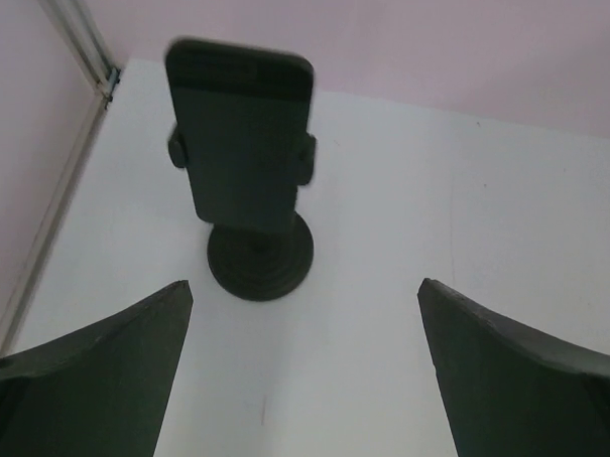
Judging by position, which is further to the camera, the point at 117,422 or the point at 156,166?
the point at 156,166

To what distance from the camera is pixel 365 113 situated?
50.3 cm

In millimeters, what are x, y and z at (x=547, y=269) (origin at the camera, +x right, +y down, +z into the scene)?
(280, 47, 446)

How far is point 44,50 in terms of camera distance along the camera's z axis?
42.3 cm

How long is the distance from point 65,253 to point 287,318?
24.1 centimetres

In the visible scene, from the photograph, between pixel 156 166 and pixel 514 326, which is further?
pixel 156 166

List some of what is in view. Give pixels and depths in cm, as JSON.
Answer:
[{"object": "dark phone", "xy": [243, 131], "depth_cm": 21.8}]

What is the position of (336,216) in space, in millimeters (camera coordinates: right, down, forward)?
(36, -13, 448)

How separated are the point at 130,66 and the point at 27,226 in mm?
231

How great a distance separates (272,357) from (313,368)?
0.041 metres

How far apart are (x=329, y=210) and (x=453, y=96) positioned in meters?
0.218

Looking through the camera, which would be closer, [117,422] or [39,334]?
[117,422]

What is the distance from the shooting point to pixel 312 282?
16.44 inches

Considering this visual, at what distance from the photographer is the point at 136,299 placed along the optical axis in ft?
1.297

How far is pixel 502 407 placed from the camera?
8.4cm

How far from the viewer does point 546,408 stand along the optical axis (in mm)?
69

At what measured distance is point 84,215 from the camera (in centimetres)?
42.4

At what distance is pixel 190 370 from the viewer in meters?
0.374
